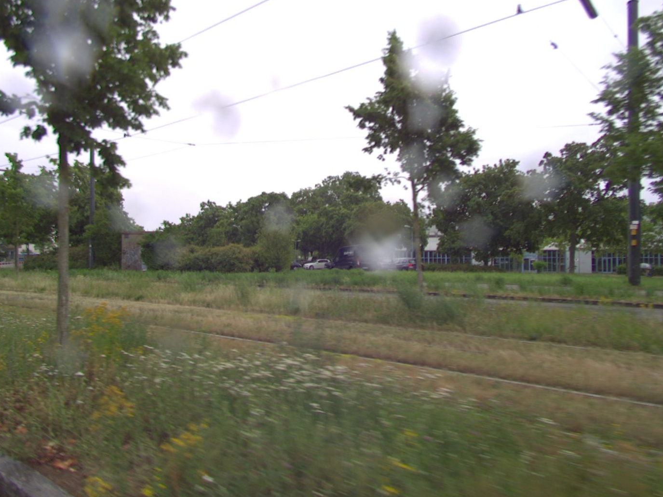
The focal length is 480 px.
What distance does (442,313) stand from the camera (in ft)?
35.4

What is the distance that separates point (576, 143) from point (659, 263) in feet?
195

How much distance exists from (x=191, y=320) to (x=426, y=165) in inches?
287

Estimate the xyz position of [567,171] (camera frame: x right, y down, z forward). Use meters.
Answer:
(15.69, -4.99, 33.28)

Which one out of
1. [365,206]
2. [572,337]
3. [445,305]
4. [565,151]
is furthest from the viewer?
[365,206]

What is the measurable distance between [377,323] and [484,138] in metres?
5.45

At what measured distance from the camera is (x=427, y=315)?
11022mm

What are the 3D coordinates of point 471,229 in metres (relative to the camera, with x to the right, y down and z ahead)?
(12.47, -1.64, 43.97)

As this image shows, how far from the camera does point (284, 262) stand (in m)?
33.4

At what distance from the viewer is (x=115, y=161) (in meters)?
5.45

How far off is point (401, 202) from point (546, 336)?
50676mm

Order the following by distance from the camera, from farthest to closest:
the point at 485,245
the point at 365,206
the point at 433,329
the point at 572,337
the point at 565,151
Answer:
the point at 365,206 > the point at 485,245 > the point at 565,151 > the point at 433,329 > the point at 572,337

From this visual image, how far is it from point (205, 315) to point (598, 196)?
3303cm

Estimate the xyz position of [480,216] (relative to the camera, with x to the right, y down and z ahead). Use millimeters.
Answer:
(12289, -2592, 40825)

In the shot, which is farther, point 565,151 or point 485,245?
point 485,245

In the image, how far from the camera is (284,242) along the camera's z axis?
108 feet

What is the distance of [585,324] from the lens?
9313 mm

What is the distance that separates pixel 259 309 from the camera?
13322 mm

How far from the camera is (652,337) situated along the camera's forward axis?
857 centimetres

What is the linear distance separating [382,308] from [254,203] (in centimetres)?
3618

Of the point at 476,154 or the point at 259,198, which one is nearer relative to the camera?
the point at 476,154

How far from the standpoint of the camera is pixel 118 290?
18.1 metres

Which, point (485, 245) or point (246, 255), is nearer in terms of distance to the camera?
point (246, 255)
